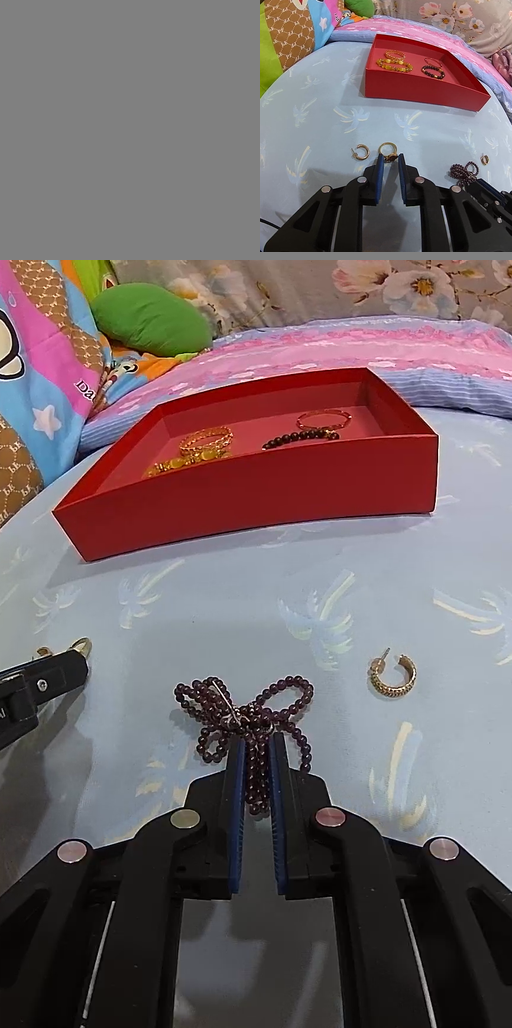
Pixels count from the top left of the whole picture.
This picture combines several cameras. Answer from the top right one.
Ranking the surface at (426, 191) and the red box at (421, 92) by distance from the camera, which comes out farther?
Farther: the red box at (421, 92)
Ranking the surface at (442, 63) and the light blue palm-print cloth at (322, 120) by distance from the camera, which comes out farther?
Farther: the surface at (442, 63)
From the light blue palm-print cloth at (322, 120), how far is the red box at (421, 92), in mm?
Straight line: 147 mm.
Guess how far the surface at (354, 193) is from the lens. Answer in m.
The depth is 0.064 m.
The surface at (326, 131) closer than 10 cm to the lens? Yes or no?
No
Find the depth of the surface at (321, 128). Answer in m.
I'd estimate 0.138 m.
